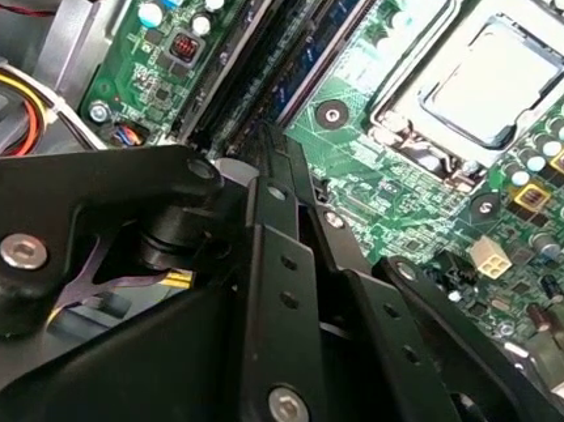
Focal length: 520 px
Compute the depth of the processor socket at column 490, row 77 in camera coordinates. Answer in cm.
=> 18.0 cm
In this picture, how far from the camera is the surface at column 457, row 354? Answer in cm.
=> 10.9 cm
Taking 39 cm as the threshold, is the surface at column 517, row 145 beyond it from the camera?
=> no
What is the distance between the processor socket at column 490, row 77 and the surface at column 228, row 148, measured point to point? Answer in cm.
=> 9.4 cm
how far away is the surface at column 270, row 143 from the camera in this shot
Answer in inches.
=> 6.3 in
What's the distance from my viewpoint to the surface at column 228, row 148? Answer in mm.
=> 193 mm
